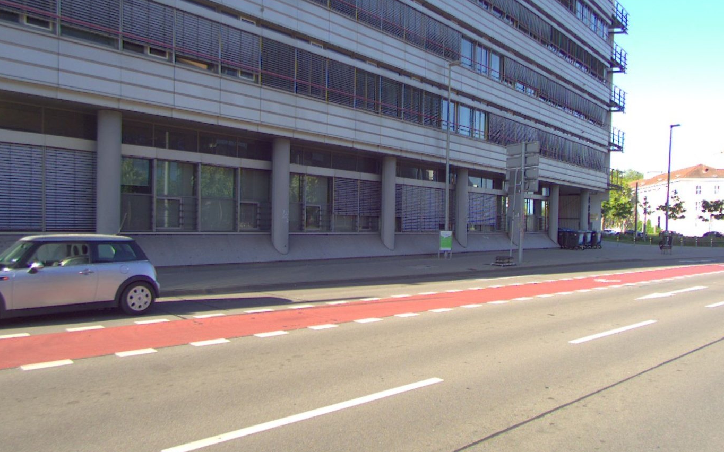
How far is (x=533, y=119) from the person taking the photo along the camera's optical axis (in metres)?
31.6

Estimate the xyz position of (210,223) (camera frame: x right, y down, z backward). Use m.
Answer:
(-5.00, -0.10, -17.16)

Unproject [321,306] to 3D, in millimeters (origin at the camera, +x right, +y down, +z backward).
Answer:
(-806, 1541, -10362)

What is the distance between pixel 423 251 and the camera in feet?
79.3

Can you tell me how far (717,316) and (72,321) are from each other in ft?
36.7

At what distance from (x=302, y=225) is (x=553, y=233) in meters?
22.2

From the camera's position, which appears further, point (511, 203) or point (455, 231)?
point (455, 231)

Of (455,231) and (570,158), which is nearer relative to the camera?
(455,231)

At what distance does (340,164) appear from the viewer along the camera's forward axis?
21484mm

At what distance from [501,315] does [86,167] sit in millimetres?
11423

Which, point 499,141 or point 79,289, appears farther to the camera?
point 499,141

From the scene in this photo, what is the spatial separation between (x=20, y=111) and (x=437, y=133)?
16510mm

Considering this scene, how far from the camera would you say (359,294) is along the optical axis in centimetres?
1248

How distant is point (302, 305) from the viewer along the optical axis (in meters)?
10.4

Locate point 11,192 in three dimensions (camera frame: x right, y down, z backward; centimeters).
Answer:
(-876, -80, -1279)

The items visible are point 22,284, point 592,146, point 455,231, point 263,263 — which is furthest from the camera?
point 592,146

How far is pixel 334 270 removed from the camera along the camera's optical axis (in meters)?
17.2

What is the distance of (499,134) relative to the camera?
28.7m

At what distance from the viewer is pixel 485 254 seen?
2614cm

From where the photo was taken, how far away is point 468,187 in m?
27.2

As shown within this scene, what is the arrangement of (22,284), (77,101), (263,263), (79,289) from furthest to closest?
(263,263)
(77,101)
(79,289)
(22,284)

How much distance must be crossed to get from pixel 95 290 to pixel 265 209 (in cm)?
1019

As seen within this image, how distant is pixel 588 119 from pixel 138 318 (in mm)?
36791
